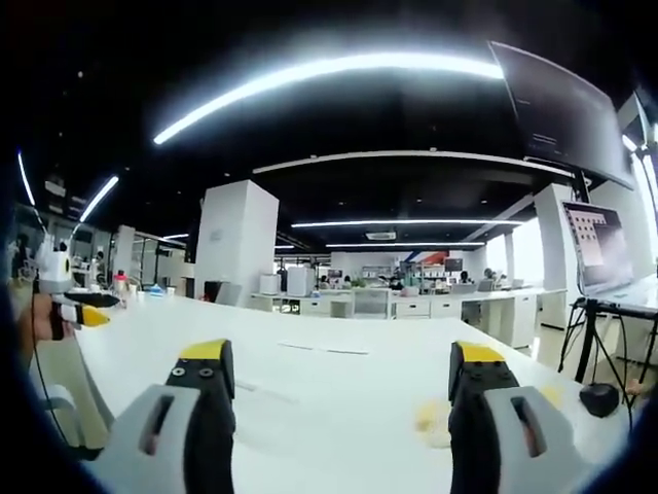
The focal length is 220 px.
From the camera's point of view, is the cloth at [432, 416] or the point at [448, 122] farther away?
point at [448, 122]
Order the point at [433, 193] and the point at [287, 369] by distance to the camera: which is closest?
point at [287, 369]
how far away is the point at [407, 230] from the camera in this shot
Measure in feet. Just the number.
18.2
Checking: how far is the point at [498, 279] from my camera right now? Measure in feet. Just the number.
15.2
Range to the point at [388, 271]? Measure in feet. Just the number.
17.7
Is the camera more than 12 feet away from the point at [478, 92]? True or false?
False
